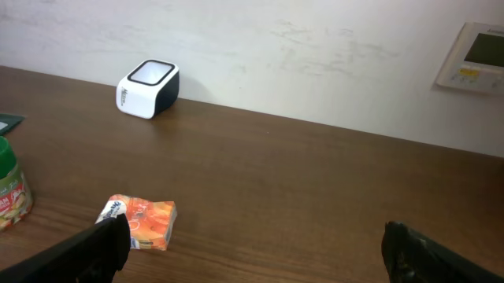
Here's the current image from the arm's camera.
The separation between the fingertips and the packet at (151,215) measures twenty-one centimetres.
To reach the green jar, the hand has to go left.
